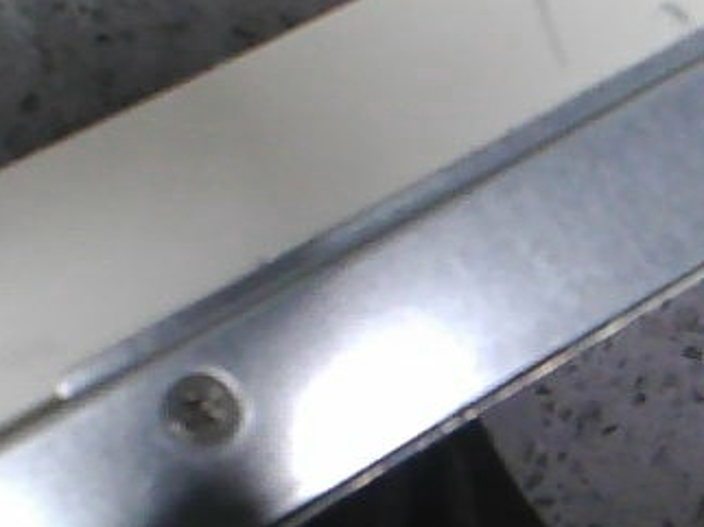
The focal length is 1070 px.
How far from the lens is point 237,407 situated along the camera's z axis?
0.095 m

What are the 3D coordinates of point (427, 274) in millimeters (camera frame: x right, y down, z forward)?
(7, 1, 99)

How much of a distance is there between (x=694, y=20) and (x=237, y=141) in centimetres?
4.7

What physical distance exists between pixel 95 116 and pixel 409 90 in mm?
44

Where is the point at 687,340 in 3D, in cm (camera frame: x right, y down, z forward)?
(4.2, 1.0, 13.3)

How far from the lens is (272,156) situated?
0.327ft

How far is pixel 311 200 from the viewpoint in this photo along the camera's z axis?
99 millimetres

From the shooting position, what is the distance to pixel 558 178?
10.1 centimetres

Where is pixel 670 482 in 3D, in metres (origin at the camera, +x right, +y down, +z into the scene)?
(0.039, 0.026, 0.132)

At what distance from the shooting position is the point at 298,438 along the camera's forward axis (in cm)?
9.5

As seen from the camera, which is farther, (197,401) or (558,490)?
(558,490)

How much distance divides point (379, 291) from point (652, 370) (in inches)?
1.97

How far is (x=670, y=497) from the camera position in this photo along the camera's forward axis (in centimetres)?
13.1

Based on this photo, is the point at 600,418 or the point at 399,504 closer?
the point at 399,504

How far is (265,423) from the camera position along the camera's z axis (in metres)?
0.095

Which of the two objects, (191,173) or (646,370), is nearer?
(191,173)

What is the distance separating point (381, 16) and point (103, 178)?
0.030 metres

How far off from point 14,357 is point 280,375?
0.074ft

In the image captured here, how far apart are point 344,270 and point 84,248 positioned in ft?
0.075

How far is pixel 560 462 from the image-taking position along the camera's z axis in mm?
130

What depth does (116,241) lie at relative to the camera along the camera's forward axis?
97 mm
